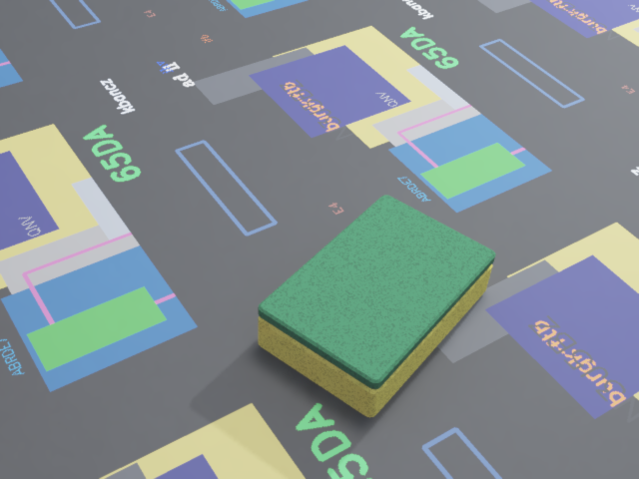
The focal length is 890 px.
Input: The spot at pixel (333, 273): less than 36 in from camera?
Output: Yes.
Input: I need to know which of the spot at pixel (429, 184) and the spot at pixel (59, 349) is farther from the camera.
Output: The spot at pixel (429, 184).
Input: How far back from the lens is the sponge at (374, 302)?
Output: About 14.4 in.
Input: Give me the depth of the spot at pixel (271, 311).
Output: About 14.2 in.
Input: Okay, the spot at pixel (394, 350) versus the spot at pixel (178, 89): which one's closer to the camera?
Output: The spot at pixel (394, 350).
